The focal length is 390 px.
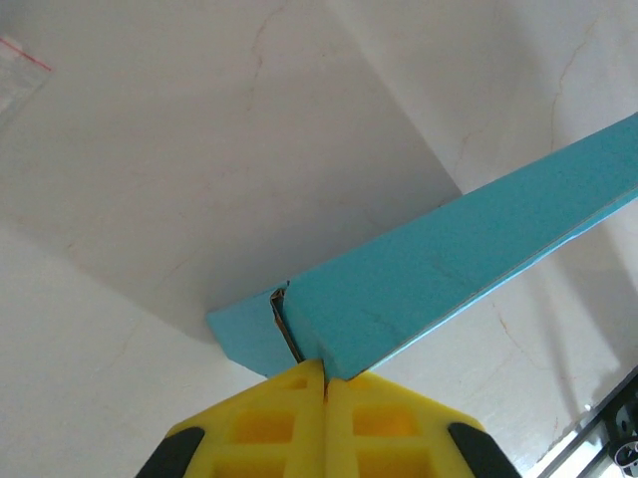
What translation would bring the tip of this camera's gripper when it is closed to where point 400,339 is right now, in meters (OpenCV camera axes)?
(0.019, -0.010, 0.005)

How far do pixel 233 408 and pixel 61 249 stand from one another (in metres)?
0.155

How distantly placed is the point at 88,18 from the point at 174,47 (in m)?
0.041

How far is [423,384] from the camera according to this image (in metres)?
0.266

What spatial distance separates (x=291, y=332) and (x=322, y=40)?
20.4 centimetres

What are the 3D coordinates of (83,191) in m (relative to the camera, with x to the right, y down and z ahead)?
(-0.113, -0.022, 0.186)

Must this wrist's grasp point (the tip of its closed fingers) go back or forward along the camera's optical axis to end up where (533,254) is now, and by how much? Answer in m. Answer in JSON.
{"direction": "forward", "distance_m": 0.031}

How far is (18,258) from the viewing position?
0.570 ft

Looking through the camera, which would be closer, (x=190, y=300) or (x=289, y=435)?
(x=289, y=435)

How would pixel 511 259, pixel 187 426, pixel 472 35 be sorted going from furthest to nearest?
1. pixel 472 35
2. pixel 511 259
3. pixel 187 426

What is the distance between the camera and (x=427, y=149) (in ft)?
0.917

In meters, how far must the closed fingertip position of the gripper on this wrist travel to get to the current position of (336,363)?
0.005

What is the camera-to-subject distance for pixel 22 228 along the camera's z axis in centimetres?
17.5

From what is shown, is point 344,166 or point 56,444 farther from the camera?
point 344,166

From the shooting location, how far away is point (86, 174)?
0.187 metres

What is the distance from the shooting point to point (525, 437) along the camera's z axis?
1.003ft

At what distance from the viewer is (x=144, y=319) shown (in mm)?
194

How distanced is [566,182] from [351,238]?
0.124 meters

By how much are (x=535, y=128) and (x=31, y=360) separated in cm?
38.3

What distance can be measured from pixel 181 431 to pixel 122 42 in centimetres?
20.3

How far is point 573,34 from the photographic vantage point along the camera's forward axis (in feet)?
1.197

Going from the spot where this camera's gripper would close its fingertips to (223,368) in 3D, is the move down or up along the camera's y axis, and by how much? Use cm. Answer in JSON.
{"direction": "down", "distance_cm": 3.5}

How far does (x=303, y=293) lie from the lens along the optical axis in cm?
10.9

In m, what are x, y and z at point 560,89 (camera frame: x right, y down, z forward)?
(0.219, -0.136, 0.352)

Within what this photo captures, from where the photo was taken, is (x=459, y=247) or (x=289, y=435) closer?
(x=289, y=435)

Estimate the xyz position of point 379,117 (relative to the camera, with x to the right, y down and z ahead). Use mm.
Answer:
(40, -82, 263)

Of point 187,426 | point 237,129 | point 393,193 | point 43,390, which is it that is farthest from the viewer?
point 393,193
